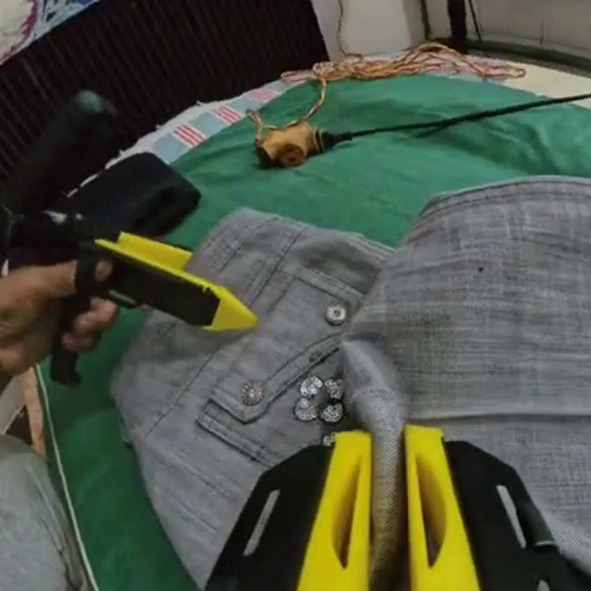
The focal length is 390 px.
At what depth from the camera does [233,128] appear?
2.662 ft

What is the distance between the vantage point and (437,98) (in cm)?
57.9

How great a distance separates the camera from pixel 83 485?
1.035 feet

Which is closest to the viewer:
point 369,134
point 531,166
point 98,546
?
point 98,546

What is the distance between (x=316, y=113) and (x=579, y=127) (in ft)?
1.449

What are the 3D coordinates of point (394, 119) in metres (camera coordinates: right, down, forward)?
(0.133, -0.277, 0.580)

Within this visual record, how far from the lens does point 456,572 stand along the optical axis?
0.181 feet

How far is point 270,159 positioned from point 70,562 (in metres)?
0.564

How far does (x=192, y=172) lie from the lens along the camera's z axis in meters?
0.715

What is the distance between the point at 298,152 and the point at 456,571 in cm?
58.9

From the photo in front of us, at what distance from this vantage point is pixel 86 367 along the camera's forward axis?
1.410 ft

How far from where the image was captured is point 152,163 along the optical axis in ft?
2.405

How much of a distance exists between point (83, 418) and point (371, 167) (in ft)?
1.442

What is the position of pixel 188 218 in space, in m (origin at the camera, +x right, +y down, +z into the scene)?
(-0.158, -0.117, 0.587)

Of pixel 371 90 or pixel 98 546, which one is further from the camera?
pixel 371 90

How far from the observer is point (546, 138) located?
1.377ft

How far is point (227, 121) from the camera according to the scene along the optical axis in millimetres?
855

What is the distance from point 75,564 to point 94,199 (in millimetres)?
611

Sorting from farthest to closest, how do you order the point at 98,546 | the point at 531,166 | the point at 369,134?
the point at 369,134, the point at 531,166, the point at 98,546

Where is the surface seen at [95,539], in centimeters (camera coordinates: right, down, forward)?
(-18.5, 18.3, 27.2)

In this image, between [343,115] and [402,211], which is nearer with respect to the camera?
[402,211]

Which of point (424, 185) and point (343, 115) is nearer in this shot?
point (424, 185)

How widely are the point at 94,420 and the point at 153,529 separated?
15.1cm
